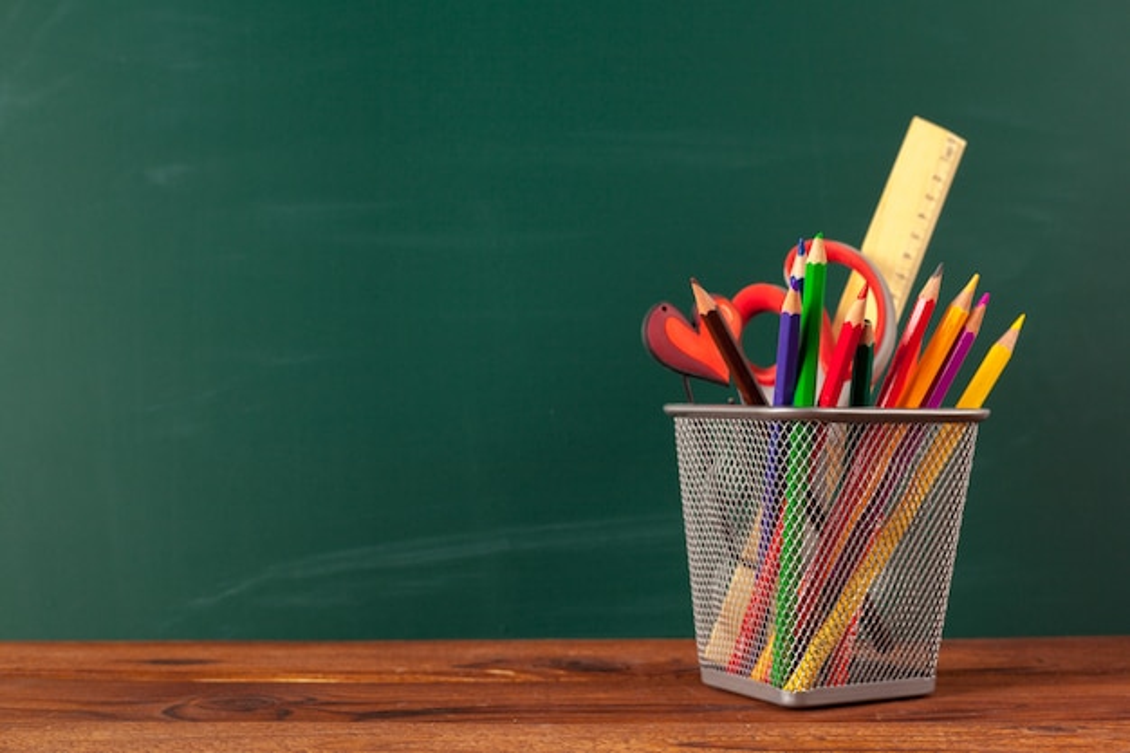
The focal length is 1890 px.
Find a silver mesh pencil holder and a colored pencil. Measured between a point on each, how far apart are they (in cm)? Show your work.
Silver mesh pencil holder: at (820, 546), depth: about 63.1 cm
Colored pencil: at (811, 324), depth: about 63.4 cm
Offset in the image plane: about 7.4 cm
Depth offset = 63.4 - 63.1 = 0.3 cm
Straight-line distance = sqrt(offset in the image plane^2 + depth offset^2) = sqrt(7.4^2 + 0.3^2) = 7.4 cm
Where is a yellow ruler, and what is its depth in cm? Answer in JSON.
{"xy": [907, 213], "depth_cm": 68.5}
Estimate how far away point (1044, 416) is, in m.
0.824
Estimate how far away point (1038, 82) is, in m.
0.829
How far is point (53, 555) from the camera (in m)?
0.809
